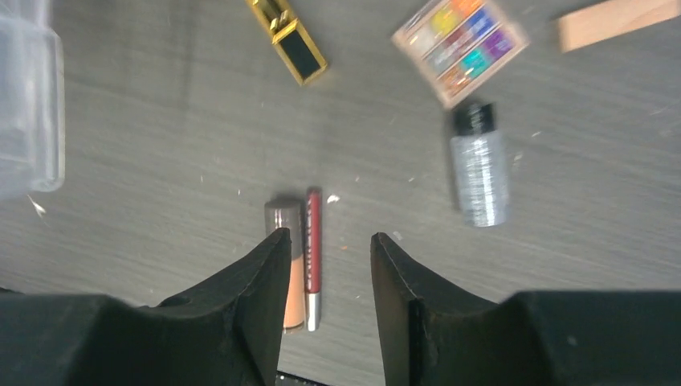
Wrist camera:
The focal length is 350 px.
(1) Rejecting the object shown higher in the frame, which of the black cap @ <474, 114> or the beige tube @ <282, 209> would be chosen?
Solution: The beige tube
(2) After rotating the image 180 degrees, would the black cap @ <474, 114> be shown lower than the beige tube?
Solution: Yes
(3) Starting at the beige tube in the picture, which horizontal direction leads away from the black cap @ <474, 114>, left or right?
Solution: Left
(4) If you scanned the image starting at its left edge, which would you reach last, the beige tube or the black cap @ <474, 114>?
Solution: The black cap
